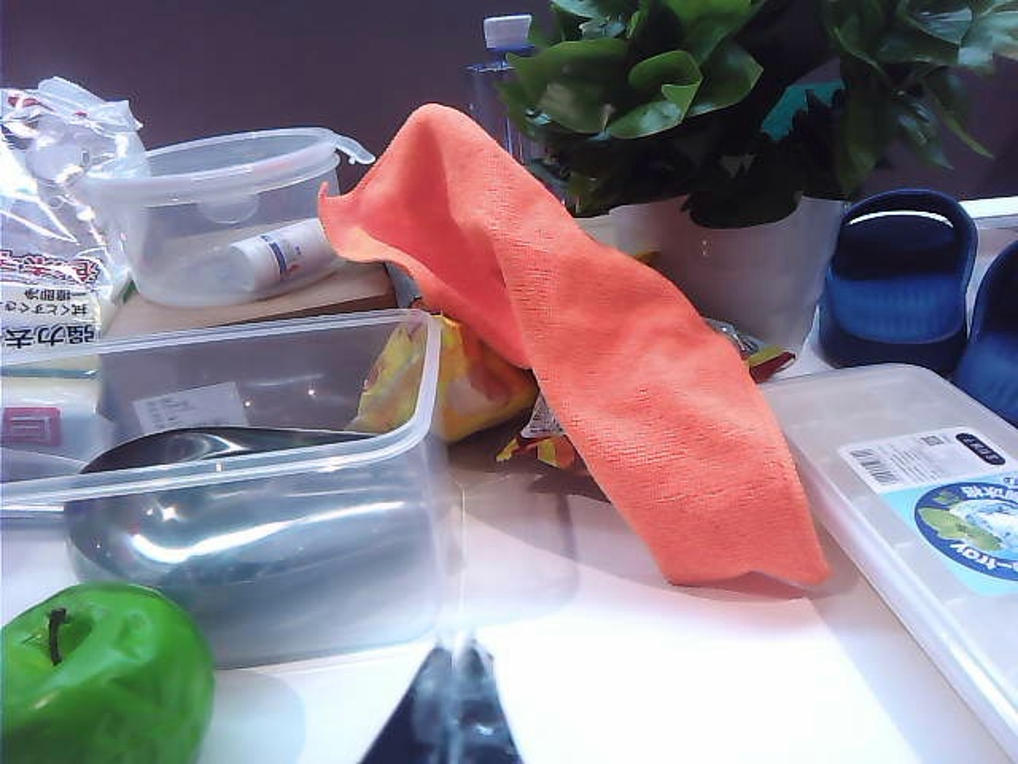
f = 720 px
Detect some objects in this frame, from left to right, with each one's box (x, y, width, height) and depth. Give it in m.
1. clear plastic bin: [0, 310, 453, 357], 0.283 m
2. clear plastic package: [0, 78, 145, 282], 0.458 m
3. metal ladle: [14, 427, 423, 240], 0.286 m
4. round plastic container: [84, 127, 290, 180], 0.431 m
5. white tube: [229, 218, 108, 73], 0.452 m
6. orange cloth: [320, 105, 509, 479], 0.315 m
7. yellow snack bag: [348, 315, 190, 127], 0.392 m
8. clear plastic bottle: [466, 14, 73, 150], 0.471 m
9. potted green plant: [503, 0, 515, 274], 0.335 m
10. clear plastic bin: [764, 364, 254, 395], 0.321 m
11. blue slipper: [818, 189, 160, 185], 0.520 m

